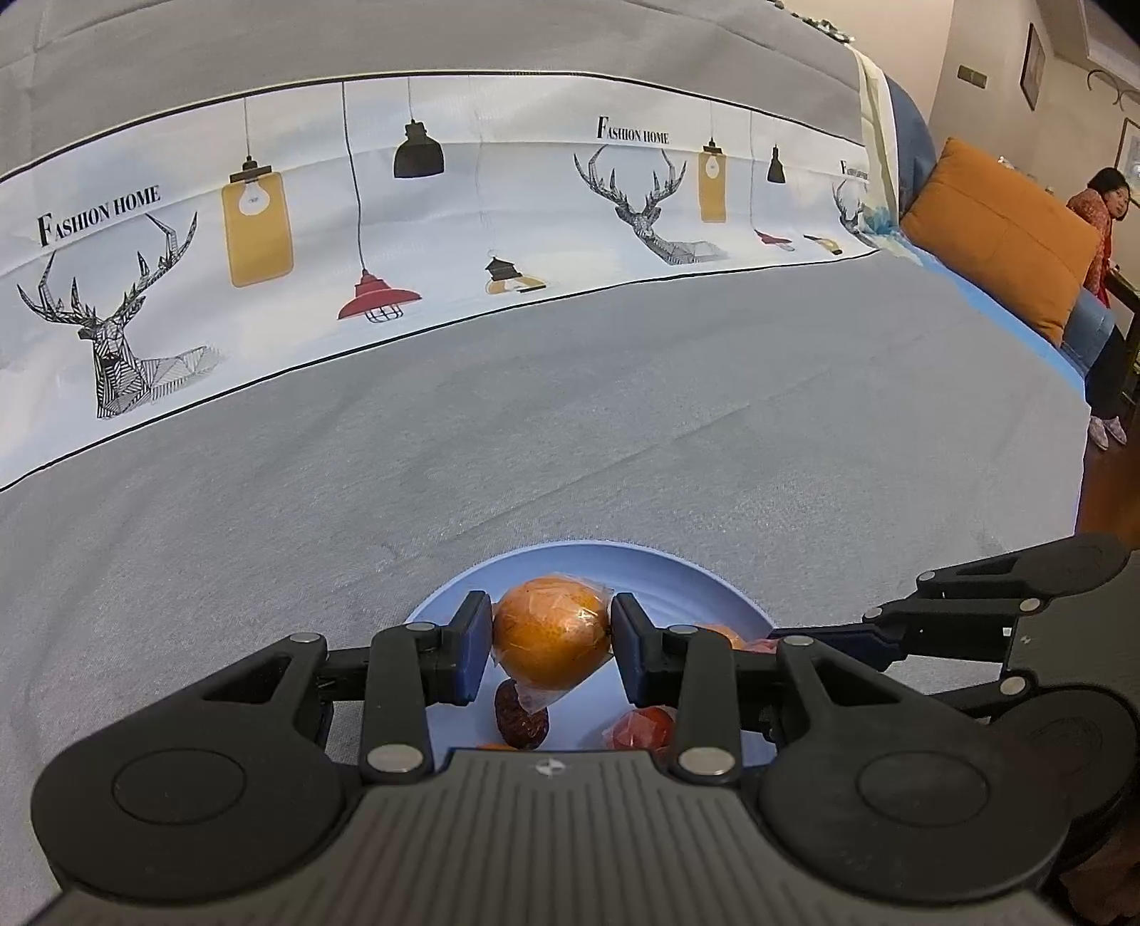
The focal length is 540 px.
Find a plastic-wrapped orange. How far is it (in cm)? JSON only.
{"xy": [552, 622], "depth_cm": 13.9}
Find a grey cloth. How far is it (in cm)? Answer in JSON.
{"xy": [821, 435], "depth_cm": 40.4}
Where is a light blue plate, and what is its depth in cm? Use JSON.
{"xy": [675, 590], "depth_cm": 26.7}
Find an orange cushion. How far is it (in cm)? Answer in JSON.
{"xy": [980, 216], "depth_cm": 93.9}
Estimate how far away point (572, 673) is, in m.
0.139
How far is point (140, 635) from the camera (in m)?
0.210
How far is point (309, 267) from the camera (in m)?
0.428
